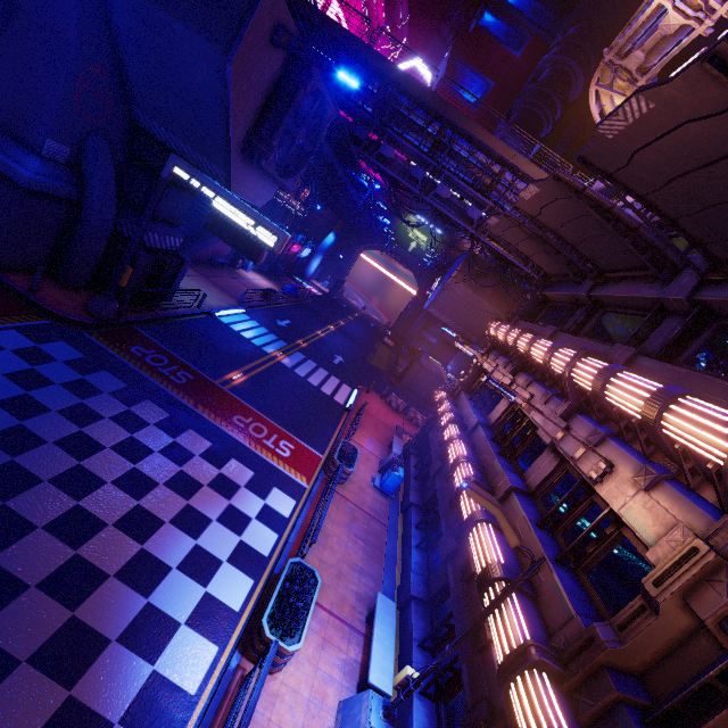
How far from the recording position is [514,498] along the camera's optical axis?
9.79 metres

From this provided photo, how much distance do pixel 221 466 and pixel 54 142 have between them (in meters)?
13.2

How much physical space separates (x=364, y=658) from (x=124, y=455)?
855cm

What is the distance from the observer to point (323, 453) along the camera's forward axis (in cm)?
1705

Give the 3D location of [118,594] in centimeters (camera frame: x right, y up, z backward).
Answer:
(-508, -477, -754)

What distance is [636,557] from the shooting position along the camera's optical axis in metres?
6.72

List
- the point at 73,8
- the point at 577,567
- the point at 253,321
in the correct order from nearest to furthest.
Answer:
1. the point at 577,567
2. the point at 73,8
3. the point at 253,321

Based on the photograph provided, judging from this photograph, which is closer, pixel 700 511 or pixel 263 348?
pixel 700 511

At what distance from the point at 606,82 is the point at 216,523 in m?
30.0

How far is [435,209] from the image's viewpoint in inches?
1093

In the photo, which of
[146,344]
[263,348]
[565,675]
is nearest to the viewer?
[565,675]

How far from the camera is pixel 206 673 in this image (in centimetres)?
729

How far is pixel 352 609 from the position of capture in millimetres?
10414

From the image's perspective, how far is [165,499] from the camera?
10031 mm

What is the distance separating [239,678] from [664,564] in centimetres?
798

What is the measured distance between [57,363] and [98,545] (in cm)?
691

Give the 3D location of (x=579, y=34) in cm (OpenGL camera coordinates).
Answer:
(3048, 4656, -5147)

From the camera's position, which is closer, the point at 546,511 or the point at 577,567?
the point at 577,567

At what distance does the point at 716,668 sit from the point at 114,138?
73.4 feet

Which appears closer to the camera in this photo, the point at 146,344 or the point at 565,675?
the point at 565,675

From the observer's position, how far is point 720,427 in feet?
16.8

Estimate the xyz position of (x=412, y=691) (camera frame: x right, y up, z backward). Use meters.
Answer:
(0.94, -6.36, -7.08)

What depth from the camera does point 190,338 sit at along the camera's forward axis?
18.8 meters
